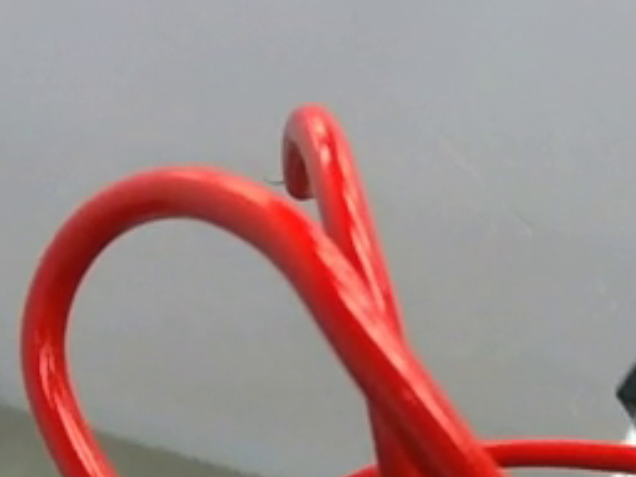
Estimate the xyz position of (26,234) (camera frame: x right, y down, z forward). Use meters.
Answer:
(-0.287, -0.002, 1.061)

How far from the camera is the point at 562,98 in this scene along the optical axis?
84.6 cm

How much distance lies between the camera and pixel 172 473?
3.510 feet

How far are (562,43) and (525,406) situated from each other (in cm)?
32.6

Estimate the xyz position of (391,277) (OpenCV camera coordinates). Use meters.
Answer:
(0.064, 0.036, 0.956)

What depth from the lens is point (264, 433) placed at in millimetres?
1073

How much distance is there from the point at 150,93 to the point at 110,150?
2.84 inches

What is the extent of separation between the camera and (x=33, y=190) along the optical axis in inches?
40.92

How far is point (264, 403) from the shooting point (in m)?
1.057

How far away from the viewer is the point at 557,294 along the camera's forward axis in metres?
0.914

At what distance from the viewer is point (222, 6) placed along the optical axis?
2.961 ft

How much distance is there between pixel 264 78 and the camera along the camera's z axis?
3.008ft

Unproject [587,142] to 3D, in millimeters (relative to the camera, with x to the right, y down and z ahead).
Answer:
(209, -71, 855)

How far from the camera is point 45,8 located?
0.954 m
